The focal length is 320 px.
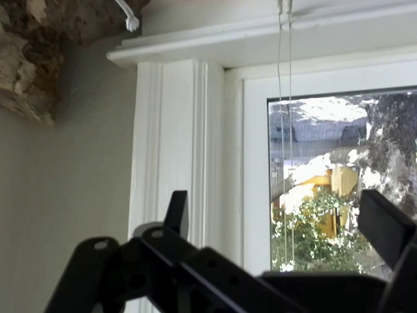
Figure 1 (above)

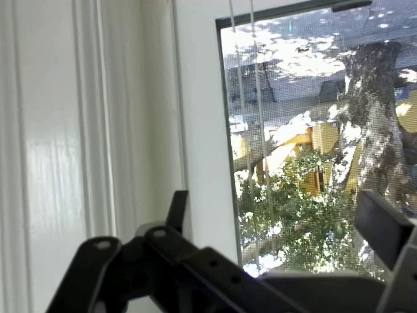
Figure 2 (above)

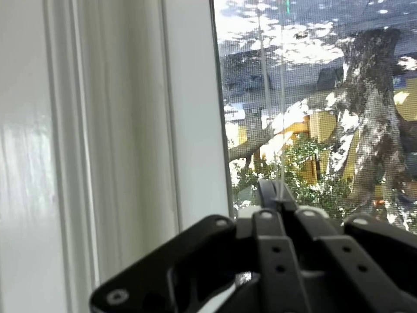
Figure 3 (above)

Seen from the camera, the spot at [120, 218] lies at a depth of 20.3 centimetres.
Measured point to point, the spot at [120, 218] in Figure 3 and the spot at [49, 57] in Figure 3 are 10.5 centimetres apart.
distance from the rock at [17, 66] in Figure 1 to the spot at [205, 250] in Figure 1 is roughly 37.6 centimetres
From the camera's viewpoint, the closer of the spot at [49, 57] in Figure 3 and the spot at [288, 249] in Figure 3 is the spot at [288, 249] in Figure 3.
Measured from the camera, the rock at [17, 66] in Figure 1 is 37.3 centimetres away.
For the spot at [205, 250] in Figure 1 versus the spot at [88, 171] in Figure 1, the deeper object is the spot at [88, 171] in Figure 1.
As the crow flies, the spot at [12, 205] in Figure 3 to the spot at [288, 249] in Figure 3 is 16.8 centimetres.
